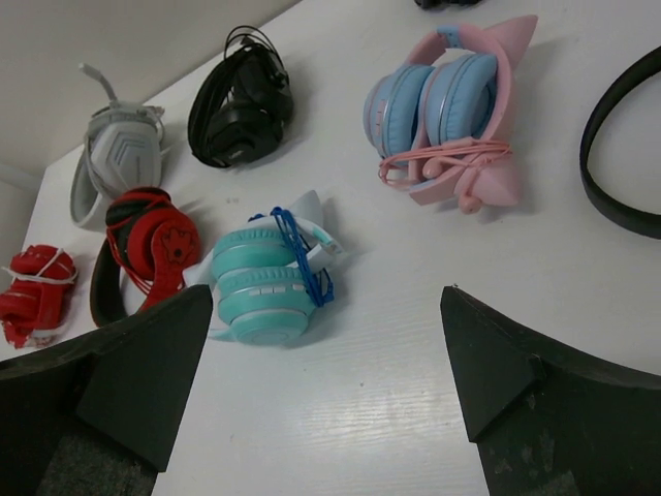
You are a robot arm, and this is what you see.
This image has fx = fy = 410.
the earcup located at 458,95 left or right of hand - right
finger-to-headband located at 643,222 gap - 0.24 metres
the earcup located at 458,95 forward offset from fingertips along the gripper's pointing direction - 0.21 metres
